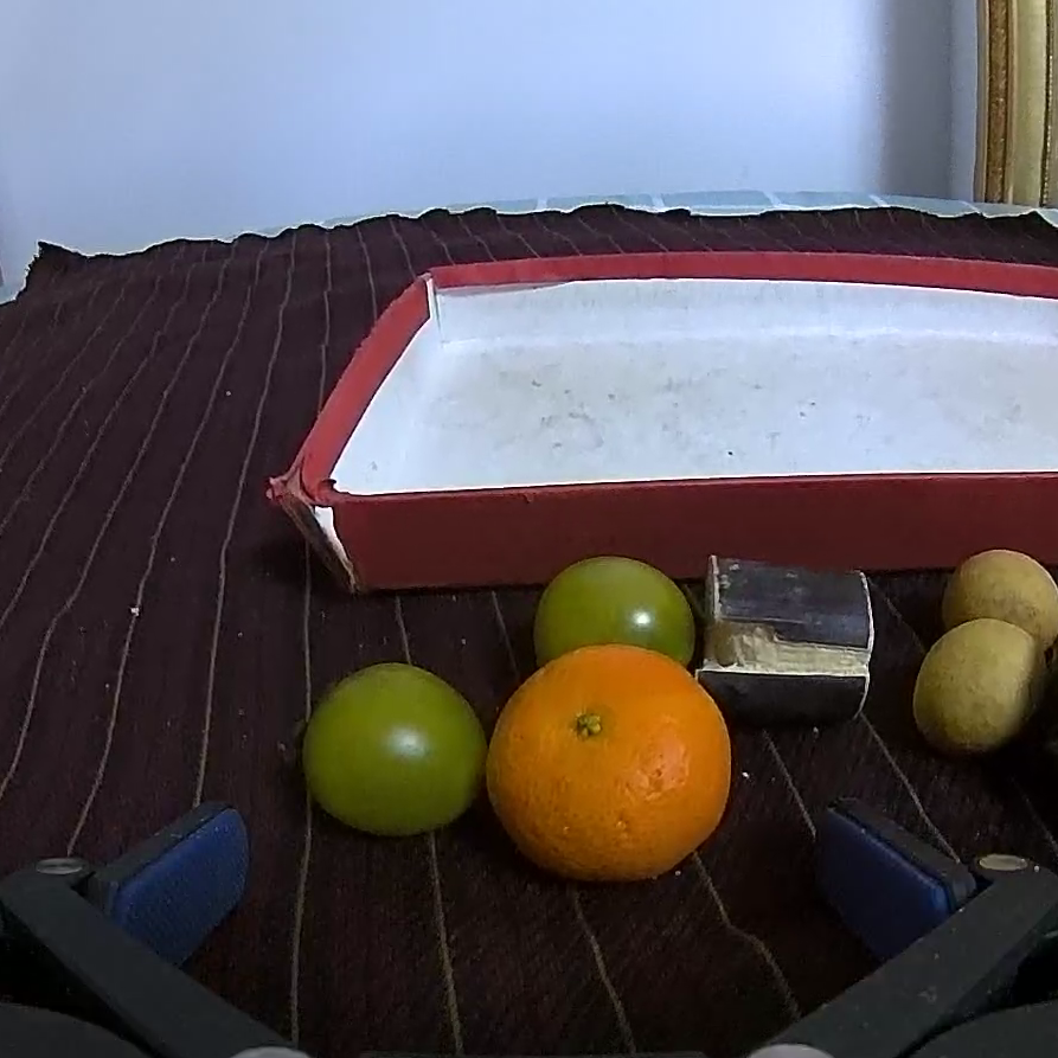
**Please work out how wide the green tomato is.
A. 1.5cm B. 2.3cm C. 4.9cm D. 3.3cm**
D. 3.3cm

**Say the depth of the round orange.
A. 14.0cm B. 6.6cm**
A. 14.0cm

